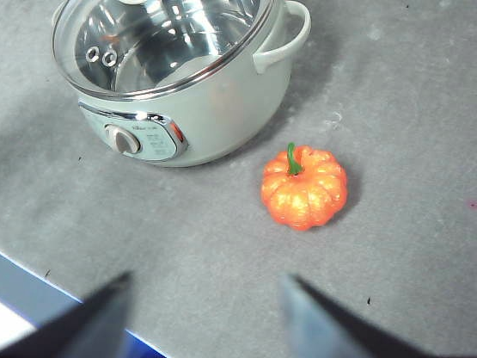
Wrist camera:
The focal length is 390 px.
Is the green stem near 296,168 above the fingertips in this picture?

Yes.

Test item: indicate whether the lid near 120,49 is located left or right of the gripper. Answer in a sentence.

Horizontally, the lid near 120,49 is offset from the gripper to the left.

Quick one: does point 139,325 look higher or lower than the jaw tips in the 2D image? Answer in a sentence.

In the 2D image, point 139,325 appears lower than the jaw tips.

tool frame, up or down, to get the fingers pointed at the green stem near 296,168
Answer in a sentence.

To aim directly at the green stem near 296,168, the end effector must shift, in its own frame, down.

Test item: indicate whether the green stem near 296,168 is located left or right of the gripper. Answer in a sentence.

Horizontally, the green stem near 296,168 is offset from the gripper to the right.

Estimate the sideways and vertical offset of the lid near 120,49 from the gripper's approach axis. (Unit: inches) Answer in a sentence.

To line the gripper up with the lid near 120,49 in its own frame, it should move 4.4 inches left and 3.1 inches up.

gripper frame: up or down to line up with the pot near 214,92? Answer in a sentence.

In the gripper's own frame, pointing straight at the pot near 214,92 requires the gripper to move up.

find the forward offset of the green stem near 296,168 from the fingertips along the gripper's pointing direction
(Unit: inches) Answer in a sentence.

Measured along the approach axis, the fingertips are short of the green stem near 296,168 by 9.3 inches.

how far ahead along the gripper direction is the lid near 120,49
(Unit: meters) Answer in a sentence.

Only counting the approach direction, the lid near 120,49 is forward of the fingertip plane by 0.424 meters.

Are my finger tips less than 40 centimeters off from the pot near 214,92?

Yes.

